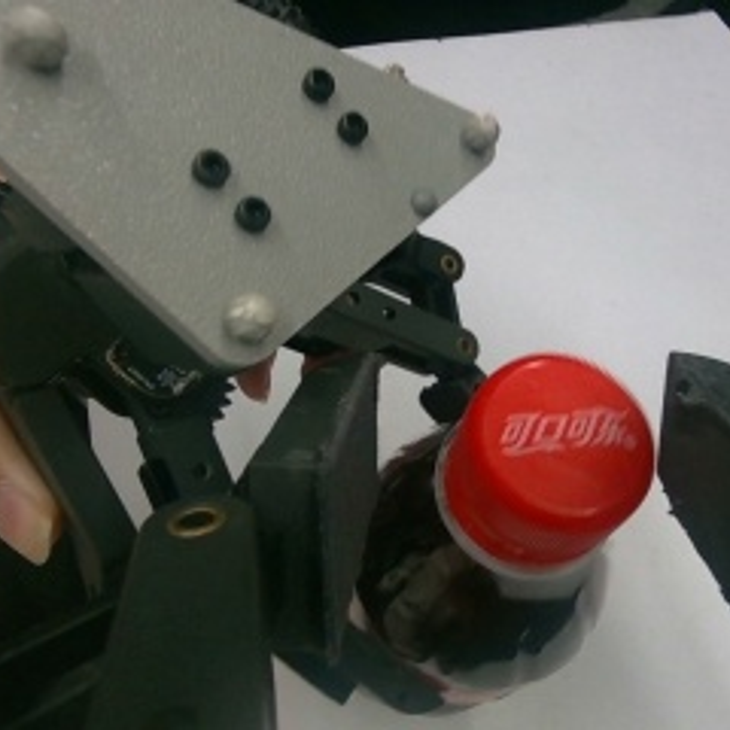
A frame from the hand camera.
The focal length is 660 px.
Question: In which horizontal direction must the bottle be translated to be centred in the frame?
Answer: left

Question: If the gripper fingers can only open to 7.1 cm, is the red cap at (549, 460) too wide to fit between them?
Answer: no

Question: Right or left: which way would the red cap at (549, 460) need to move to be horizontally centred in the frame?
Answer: left

